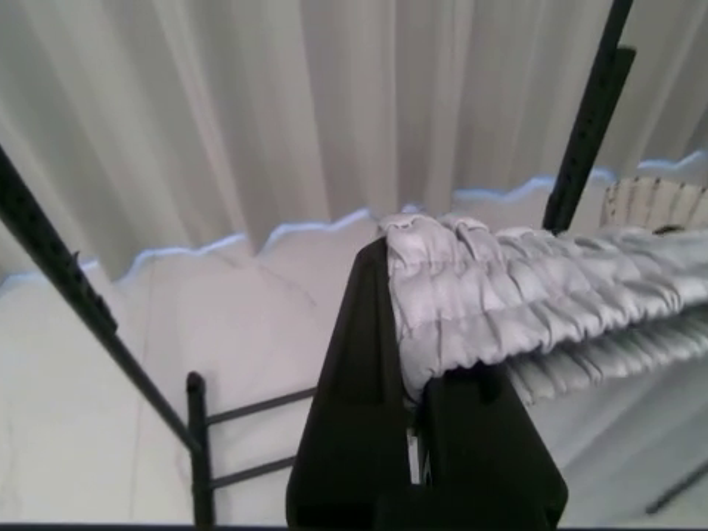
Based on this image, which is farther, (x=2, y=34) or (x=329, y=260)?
(x=329, y=260)

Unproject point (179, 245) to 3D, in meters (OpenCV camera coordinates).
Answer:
(-0.514, -0.059, 1.420)

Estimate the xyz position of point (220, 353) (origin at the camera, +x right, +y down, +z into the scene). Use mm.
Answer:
(-327, 217, 1184)

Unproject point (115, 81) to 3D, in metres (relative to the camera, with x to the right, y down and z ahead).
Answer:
(-0.530, -0.410, 1.066)

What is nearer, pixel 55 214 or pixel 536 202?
pixel 55 214

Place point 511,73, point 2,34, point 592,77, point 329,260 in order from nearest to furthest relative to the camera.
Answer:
point 592,77 → point 2,34 → point 511,73 → point 329,260

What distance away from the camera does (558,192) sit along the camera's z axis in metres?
0.753

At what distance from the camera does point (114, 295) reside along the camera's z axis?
1324mm

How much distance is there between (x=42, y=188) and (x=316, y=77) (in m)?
0.721

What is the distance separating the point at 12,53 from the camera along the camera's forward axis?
0.968 meters

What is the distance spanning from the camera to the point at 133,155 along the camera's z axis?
47.22 inches

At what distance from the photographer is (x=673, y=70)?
4.317 ft

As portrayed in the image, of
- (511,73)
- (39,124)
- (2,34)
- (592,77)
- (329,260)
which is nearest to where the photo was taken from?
(592,77)

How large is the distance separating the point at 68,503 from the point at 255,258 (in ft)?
2.396

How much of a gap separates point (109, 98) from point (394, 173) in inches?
28.22

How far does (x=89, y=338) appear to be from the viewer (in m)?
1.226

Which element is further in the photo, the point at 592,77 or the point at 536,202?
the point at 536,202

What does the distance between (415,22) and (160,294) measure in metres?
0.952

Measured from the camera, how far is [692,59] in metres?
1.323

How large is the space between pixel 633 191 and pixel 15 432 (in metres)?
1.392

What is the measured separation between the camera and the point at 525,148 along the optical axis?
4.632 ft

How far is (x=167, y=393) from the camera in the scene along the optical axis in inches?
44.05

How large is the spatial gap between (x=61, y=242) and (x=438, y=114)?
95.3cm
